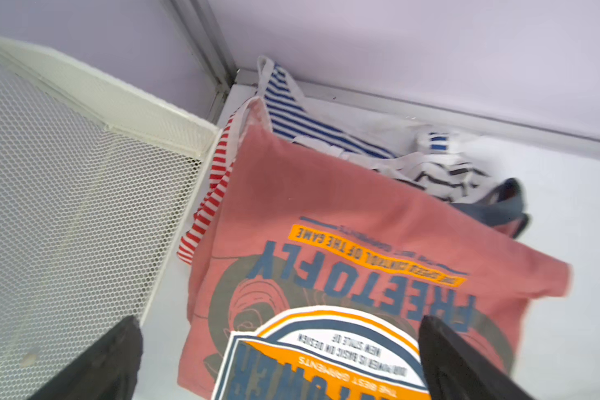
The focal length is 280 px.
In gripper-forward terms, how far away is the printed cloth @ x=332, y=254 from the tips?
Approx. 82 millimeters
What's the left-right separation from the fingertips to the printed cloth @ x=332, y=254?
31 millimeters to the right
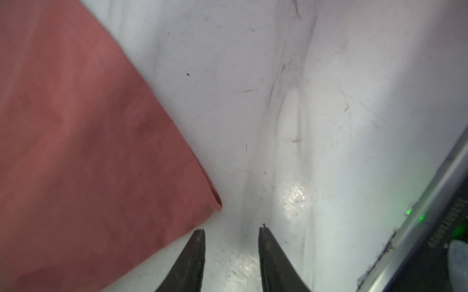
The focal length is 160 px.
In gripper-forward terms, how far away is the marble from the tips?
Approx. 51 millimeters
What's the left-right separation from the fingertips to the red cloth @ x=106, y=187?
93 millimeters to the left
